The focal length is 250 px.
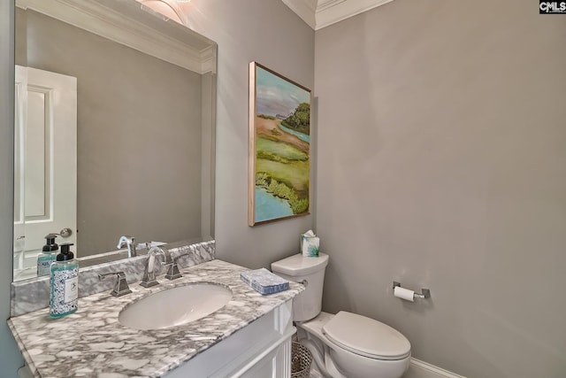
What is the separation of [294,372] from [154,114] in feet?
5.56

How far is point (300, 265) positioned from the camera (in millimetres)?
1565

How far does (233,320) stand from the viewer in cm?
70

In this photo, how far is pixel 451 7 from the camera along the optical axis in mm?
1474

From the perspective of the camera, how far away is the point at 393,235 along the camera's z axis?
167cm

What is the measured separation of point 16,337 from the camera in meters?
0.62

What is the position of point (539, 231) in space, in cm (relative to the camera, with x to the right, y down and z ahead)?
(130, 22, 126)

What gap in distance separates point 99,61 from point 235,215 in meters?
0.88

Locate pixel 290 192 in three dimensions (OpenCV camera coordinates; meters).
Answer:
(0.05, 0.02, 1.73)

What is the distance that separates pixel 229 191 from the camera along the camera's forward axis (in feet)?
4.47

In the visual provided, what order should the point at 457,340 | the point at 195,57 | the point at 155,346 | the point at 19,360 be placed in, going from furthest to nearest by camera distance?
the point at 457,340, the point at 195,57, the point at 19,360, the point at 155,346

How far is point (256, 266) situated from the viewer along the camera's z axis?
152 cm

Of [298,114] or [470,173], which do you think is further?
[298,114]

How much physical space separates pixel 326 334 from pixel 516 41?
1869 millimetres

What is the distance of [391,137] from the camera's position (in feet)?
5.50

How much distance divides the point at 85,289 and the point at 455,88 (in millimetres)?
2013

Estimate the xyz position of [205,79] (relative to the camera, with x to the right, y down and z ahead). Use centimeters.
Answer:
(-39, -56, 127)

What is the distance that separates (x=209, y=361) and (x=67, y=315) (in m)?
0.44

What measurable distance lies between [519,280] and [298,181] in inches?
53.0

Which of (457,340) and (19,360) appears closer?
(19,360)

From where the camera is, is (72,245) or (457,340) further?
(457,340)

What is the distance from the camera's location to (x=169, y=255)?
1.03 meters

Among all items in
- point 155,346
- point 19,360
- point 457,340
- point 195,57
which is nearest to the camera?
point 155,346
